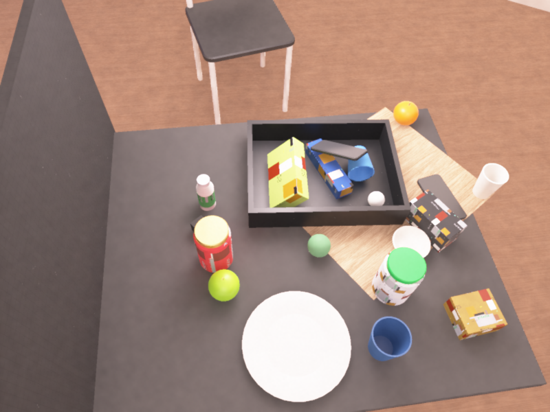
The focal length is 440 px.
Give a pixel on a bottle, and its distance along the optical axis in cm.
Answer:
[205, 193], 107.7 cm

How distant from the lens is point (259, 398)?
2.978 ft

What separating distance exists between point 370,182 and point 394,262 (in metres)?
0.33

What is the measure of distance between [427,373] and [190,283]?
568 mm

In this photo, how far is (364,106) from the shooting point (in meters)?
2.46

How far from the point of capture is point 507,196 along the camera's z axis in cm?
216.6

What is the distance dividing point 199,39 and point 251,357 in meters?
1.55

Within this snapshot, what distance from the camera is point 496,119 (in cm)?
243.8

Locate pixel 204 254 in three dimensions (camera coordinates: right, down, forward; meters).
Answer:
(-0.156, 0.107, 0.967)

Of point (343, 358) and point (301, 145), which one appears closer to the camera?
point (343, 358)

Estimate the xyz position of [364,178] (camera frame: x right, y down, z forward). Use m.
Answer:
(0.246, -0.075, 1.202)

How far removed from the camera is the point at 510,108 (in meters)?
2.49

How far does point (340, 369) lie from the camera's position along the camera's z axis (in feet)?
3.06

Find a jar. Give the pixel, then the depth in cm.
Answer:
(399,276), 91.1 cm

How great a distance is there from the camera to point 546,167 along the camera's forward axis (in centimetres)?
226.9

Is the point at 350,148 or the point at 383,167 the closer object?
the point at 350,148

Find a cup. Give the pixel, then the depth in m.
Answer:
(487, 186), 1.137 m

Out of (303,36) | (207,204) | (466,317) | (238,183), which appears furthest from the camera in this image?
(303,36)

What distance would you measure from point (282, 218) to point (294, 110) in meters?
1.45

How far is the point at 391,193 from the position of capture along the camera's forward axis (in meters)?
1.18
